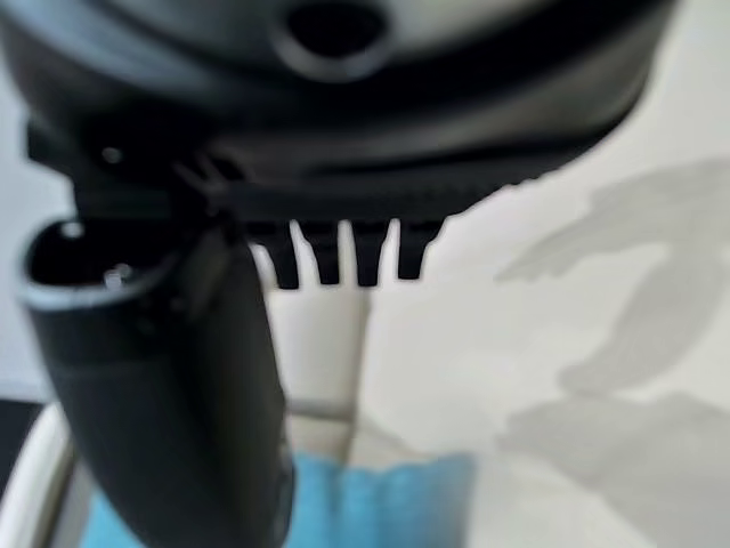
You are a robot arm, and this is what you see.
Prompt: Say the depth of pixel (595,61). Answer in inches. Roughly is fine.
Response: ~2 inches.

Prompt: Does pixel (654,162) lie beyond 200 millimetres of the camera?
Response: Yes.

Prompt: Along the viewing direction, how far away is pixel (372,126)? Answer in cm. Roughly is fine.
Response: ~6 centimetres.

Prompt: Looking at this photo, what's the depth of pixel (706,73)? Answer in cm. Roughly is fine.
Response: ~25 centimetres.

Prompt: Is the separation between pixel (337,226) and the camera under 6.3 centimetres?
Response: No.

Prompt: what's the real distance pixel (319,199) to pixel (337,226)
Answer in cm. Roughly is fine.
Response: ~3 centimetres.

